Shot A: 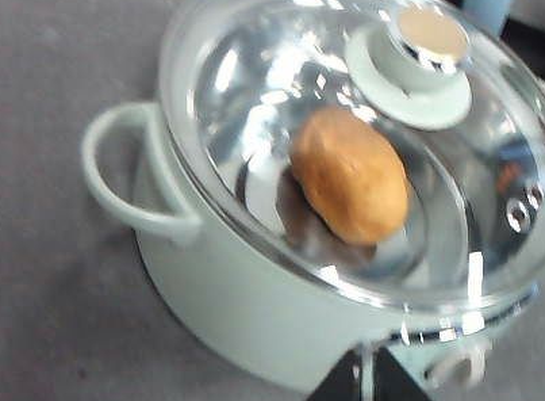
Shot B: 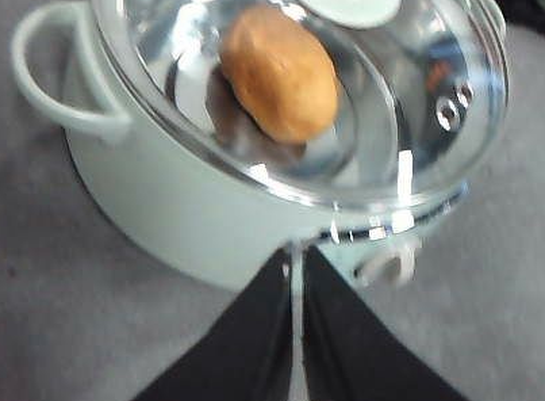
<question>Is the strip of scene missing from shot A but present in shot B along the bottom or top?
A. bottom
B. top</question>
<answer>A</answer>
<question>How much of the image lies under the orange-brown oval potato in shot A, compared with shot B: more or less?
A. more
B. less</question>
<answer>B</answer>
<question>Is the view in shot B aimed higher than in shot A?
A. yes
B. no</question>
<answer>B</answer>
